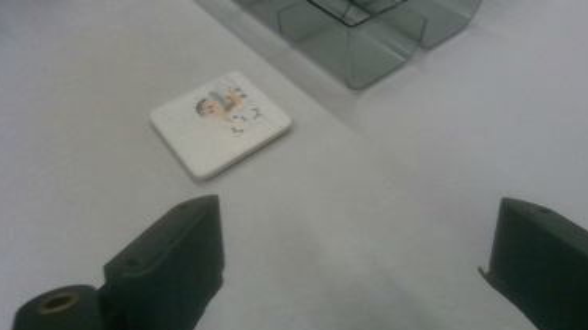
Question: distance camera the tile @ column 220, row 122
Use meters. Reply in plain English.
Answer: The tile @ column 220, row 122 is at a depth of 0.181 m.

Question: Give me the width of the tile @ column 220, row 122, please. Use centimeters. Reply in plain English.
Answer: The breadth of the tile @ column 220, row 122 is about 5.8 cm.

